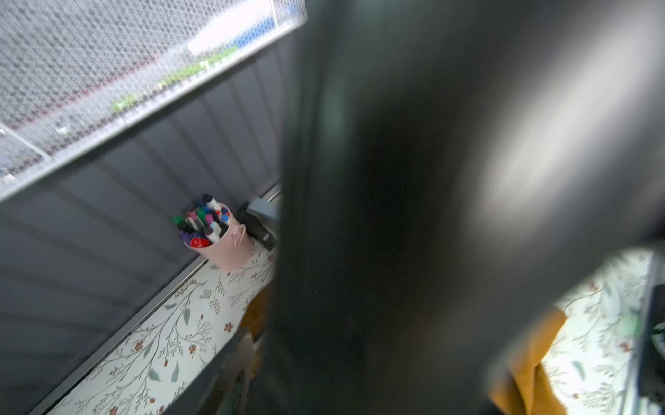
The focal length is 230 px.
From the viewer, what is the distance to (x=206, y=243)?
419 millimetres

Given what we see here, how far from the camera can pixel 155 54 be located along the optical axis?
231 millimetres

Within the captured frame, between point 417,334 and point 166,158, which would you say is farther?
point 166,158

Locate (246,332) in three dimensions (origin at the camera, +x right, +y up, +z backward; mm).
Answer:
(-33, -45, -90)

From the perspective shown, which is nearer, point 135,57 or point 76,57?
point 76,57

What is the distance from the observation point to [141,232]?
416 mm

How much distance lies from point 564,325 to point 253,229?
0.611 meters

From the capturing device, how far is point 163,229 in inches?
17.48

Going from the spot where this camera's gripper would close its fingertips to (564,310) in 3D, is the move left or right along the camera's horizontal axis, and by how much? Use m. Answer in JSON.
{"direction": "right", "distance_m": 0.418}

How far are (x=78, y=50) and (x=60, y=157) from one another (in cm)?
8.6

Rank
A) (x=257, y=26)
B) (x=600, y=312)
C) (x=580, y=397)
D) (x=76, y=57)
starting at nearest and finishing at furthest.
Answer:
(x=76, y=57)
(x=257, y=26)
(x=580, y=397)
(x=600, y=312)

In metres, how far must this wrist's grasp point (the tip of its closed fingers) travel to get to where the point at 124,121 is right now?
0.268

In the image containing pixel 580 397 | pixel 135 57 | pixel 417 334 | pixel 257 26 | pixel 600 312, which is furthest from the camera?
pixel 600 312

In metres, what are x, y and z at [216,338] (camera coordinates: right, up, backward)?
(-0.222, -0.235, -0.444)

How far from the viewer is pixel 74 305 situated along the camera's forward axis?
0.390 meters

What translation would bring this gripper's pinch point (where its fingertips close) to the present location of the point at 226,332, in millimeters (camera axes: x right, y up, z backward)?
(-205, -177, -353)

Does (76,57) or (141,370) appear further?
(141,370)

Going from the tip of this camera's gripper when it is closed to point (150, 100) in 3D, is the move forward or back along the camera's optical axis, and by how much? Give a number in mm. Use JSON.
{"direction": "forward", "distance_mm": 136}

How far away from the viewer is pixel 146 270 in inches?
18.16

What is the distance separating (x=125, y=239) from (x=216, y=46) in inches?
13.57

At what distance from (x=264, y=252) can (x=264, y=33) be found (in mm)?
387

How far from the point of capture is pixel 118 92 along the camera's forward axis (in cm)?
21.9

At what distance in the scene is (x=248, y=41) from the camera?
0.923ft

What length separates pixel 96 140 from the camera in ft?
0.698

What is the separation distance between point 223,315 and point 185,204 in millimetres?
219

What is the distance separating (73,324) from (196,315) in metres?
0.188

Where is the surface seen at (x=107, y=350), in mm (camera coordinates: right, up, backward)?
(-438, -261, -453)
